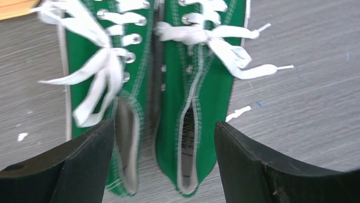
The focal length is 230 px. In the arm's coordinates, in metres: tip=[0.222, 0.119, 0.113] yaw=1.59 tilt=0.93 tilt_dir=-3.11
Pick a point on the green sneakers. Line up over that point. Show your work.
Green sneakers: at (212, 88)
Spot straight below the gripper: (165, 121)
Gap right in the image ~ 0.041 m
Gap up in the image ~ 0.029 m
Image right, in the arm's axes = (cos(yaw), sin(yaw)) = (cos(1.59), sin(1.59)) = (-0.019, 1.000)
Image up, in the arm's axes = (-sin(yaw), cos(yaw)) = (-1.000, -0.019)
Move = gap right * image right + gap up * image up = 0.041 * (-0.019, 1.000) + 0.029 * (-1.000, -0.019) = (-0.030, 0.040) m
Target = tip + move = (0.222, 0.119) + (-0.030, 0.040) = (0.192, 0.159) m
Length of the move = sqrt((-0.030)**2 + 0.040**2) = 0.050 m
Lined up already (within 0.02 m)? 0.050 >= 0.02, so no
